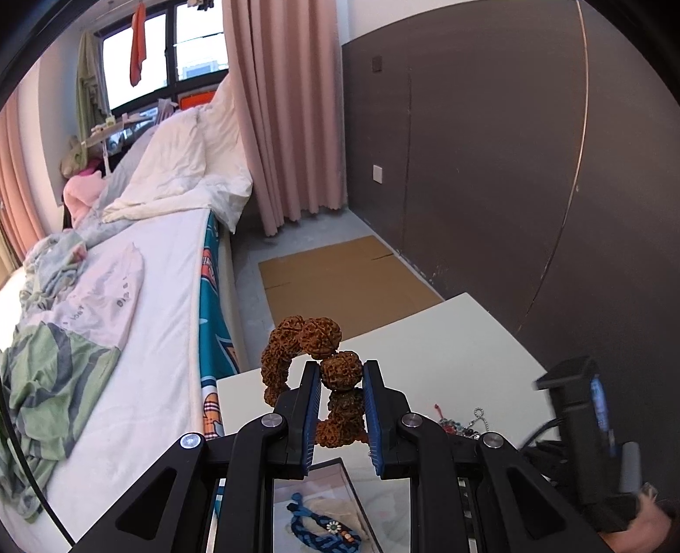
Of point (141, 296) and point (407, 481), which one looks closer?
point (407, 481)

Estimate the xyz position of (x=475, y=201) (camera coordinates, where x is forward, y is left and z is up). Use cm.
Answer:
(81.1, -45.9, 26.3)

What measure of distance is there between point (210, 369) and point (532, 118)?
92.5 centimetres

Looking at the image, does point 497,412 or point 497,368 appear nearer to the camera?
point 497,412

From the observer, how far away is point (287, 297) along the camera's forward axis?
1.182 m

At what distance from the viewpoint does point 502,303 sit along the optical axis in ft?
2.588

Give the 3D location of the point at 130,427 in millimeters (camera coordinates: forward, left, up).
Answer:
(250, 301, -207)

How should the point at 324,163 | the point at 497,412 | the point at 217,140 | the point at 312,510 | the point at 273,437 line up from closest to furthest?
the point at 273,437 → the point at 312,510 → the point at 497,412 → the point at 217,140 → the point at 324,163

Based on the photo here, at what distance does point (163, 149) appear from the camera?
117.2 centimetres

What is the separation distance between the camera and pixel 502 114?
579mm

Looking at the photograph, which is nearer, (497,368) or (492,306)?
(497,368)

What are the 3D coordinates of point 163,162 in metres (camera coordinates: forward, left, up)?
(1.156, 0.966, 0.654)

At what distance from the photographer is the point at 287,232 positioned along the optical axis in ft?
5.497

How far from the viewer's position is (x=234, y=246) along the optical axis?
1.568 metres

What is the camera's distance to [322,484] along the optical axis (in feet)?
0.693

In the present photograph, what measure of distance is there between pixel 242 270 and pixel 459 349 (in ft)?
4.052

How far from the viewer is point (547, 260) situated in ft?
1.922

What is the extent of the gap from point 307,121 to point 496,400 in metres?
1.582

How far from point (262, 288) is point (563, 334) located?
1.213m

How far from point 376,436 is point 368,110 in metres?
1.542

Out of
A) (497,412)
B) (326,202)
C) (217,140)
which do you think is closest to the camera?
(497,412)

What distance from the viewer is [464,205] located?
2.851ft

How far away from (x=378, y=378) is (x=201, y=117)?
1876 millimetres
